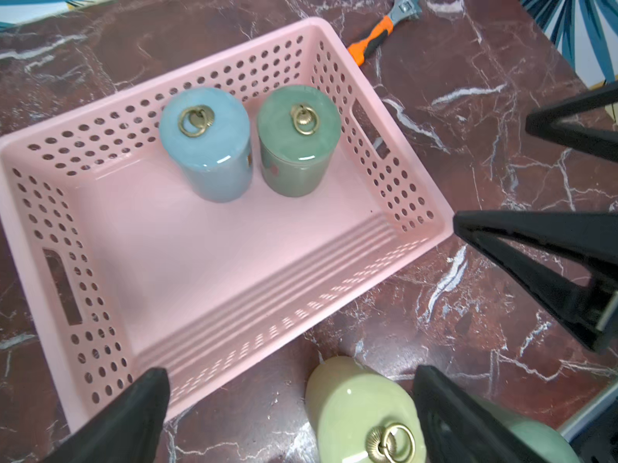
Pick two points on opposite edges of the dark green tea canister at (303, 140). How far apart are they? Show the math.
Real size ≈ 7.4 cm
Edges: (260, 144), (339, 137)
Size in pixels = √((339 - 260)² + (144 - 137)²) = 79 px
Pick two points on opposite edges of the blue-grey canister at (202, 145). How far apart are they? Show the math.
Real size ≈ 7.4 cm
Edges: (164, 147), (250, 143)
Size in pixels = √((250 - 164)² + (147 - 143)²) = 86 px
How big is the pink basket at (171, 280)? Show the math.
Real size ≈ 34.3 cm
Edges: (28, 300), (412, 150)
Size in pixels = √((412 - 28)² + (300 - 150)²) = 412 px
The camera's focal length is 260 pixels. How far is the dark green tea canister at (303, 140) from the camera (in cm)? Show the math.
Distance from the camera = focal length × real size / size in pixels = 260 × 7.4 / 79 = 24.4 cm
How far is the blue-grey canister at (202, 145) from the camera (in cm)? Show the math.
Distance from the camera = focal length × real size / size in pixels = 260 × 7.4 / 86 = 22.4 cm
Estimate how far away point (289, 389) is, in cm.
27.0
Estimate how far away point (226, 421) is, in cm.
25.9
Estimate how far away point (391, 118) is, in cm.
26.0
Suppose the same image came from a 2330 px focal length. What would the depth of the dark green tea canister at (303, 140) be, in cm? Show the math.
Distance from the camera = focal length × real size / size in pixels = 2330 × 7.4 / 79 = 218.3 cm
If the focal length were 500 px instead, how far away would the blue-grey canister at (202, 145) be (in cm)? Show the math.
Distance from the camera = focal length × real size / size in pixels = 500 × 7.4 / 86 = 43.0 cm
